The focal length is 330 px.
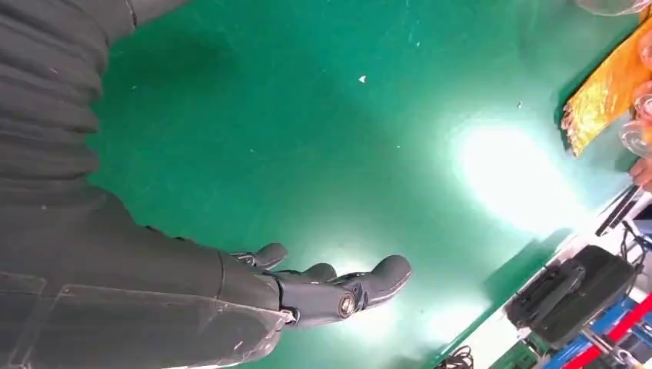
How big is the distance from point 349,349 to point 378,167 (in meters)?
0.300

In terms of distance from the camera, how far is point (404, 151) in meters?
0.267

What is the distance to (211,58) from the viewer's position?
160mm

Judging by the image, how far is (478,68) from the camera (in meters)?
0.253

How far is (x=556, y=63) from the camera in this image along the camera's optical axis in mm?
298

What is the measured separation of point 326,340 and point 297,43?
0.346 metres

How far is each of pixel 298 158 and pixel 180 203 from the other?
7.8 centimetres

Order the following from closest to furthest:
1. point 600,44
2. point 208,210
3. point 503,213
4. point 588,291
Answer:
point 208,210, point 600,44, point 503,213, point 588,291

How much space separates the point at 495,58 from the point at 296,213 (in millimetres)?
195

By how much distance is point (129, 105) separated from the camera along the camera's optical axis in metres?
0.155

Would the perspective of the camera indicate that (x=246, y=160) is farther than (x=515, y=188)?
No

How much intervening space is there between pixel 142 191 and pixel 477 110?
10.20 inches

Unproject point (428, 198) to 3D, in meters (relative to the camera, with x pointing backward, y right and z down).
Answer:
(-0.325, 0.100, 0.011)

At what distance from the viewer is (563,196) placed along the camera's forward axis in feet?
1.673

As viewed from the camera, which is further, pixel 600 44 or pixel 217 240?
pixel 600 44

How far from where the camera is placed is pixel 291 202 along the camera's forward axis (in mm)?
240

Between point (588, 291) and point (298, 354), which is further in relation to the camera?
point (588, 291)

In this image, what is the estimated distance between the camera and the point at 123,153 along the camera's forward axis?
0.543 ft

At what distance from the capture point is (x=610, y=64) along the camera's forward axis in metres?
0.331

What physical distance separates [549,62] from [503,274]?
42.1 cm

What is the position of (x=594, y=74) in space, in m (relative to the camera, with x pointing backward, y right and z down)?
(-0.329, 0.268, -0.112)

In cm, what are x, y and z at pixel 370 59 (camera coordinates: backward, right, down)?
(-20.3, 2.7, -7.8)

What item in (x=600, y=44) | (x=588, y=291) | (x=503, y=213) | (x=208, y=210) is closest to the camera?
(x=208, y=210)
